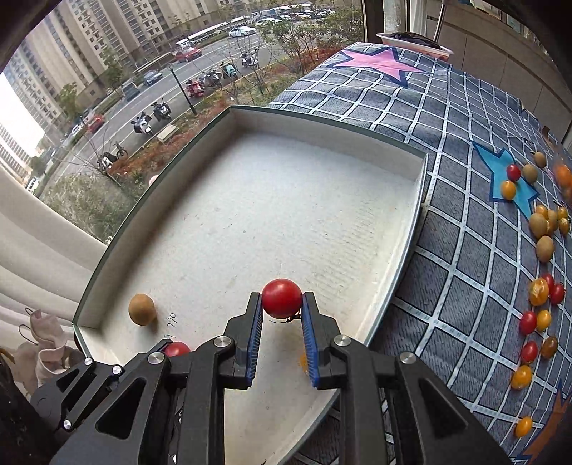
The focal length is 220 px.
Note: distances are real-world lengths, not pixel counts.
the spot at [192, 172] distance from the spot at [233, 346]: 18.8 cm
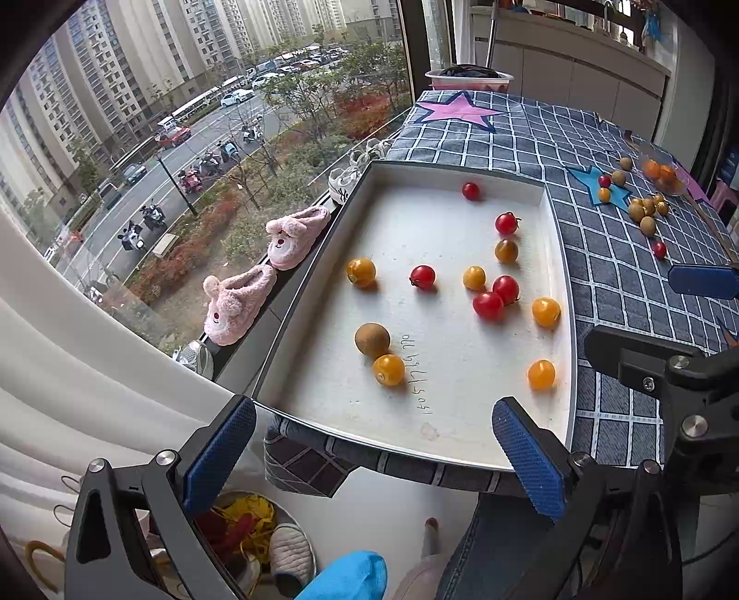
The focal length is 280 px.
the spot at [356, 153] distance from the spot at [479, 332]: 91.1 cm
